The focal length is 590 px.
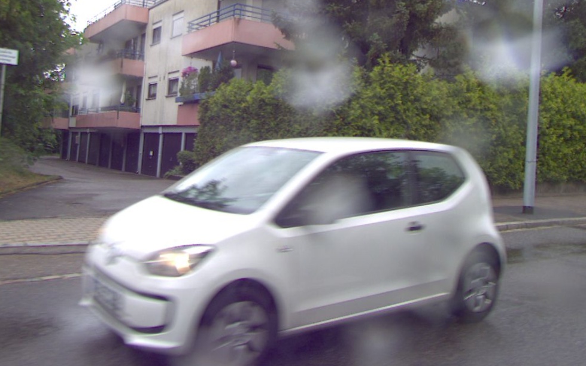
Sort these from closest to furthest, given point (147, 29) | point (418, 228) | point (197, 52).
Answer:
point (418, 228) → point (197, 52) → point (147, 29)

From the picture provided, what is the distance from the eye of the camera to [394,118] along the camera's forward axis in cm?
1337

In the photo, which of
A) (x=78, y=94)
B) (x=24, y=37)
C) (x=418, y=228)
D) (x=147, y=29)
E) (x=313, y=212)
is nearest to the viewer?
(x=313, y=212)

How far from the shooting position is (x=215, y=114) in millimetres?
16304

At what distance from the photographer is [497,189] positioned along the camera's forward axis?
5437 millimetres

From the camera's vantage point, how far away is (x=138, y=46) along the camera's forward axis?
103ft

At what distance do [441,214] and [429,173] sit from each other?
0.38m

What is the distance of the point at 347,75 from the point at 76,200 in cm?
636

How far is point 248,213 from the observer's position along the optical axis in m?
4.24

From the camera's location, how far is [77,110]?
3612 cm

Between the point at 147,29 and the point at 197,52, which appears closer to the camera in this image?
the point at 197,52

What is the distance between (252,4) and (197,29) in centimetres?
228

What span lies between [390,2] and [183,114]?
10.7m

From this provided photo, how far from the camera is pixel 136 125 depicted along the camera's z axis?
31.2 metres

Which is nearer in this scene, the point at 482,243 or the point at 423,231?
the point at 423,231

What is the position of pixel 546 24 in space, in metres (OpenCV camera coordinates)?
(9.67, -5.94, 23.81)

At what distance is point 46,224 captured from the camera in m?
7.81

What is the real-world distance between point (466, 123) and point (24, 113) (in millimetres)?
11601

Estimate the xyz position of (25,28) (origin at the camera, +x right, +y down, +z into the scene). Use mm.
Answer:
(-6335, -3497, 13050)

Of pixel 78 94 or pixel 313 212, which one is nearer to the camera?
pixel 313 212

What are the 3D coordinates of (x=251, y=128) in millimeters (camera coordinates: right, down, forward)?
(-1069, -1324, 14742)

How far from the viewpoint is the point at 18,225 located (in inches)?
304

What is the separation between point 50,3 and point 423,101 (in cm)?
940
